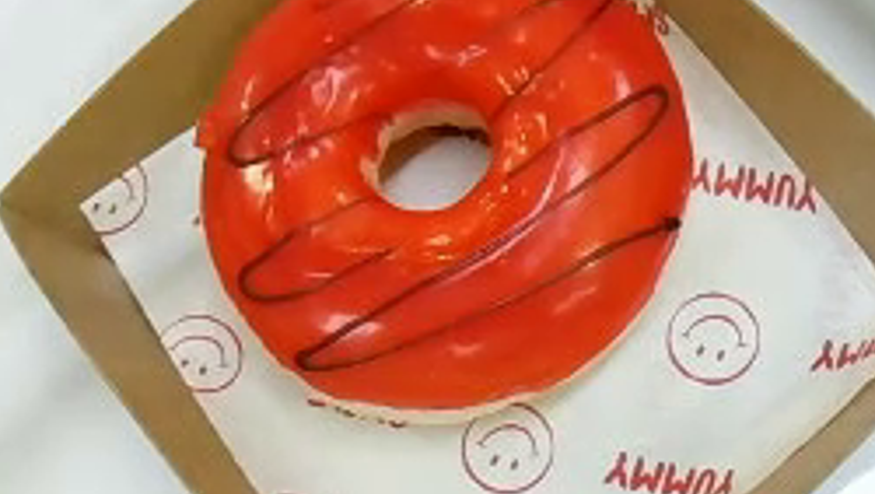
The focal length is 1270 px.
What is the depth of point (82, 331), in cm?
22.9
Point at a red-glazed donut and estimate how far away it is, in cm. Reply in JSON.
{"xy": [470, 303], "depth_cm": 21.5}
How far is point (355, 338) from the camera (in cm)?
21.9
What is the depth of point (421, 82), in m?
0.227
